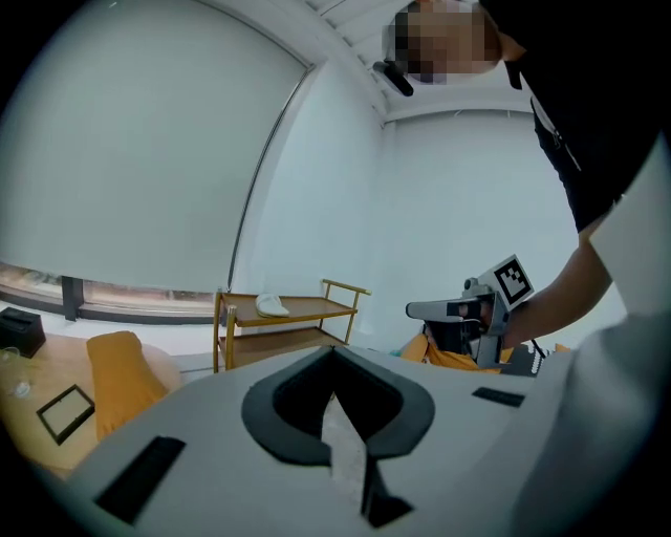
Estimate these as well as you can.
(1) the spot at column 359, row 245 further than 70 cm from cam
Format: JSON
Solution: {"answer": true}
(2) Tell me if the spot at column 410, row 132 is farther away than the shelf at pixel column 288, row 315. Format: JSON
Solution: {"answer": true}
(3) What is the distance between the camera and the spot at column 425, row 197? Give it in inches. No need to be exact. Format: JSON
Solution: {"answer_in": 48}
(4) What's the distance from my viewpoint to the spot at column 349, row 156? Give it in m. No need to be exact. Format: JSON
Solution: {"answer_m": 1.11}
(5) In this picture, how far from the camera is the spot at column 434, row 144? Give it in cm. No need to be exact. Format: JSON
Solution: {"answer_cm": 117}
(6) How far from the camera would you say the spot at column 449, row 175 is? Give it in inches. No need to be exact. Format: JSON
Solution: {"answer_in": 43}
